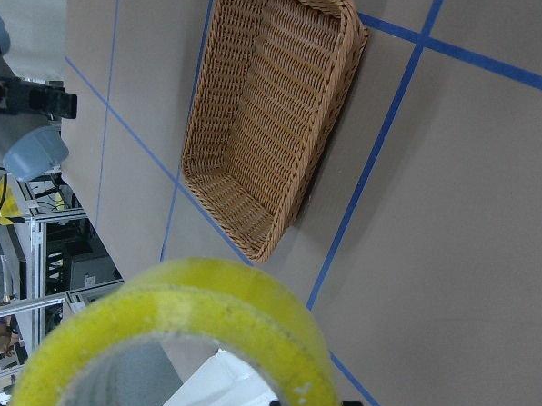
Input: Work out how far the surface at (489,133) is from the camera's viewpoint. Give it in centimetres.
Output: 37.0 cm.
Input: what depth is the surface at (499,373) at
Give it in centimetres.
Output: About 38.6 cm from the camera.
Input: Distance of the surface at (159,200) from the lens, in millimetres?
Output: Roughly 910 mm.
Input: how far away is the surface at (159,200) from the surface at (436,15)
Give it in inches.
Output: approx 26.6 in
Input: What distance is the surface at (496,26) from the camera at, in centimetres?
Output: It's roughly 35.4 cm from the lens.
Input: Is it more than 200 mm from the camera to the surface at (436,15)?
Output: yes
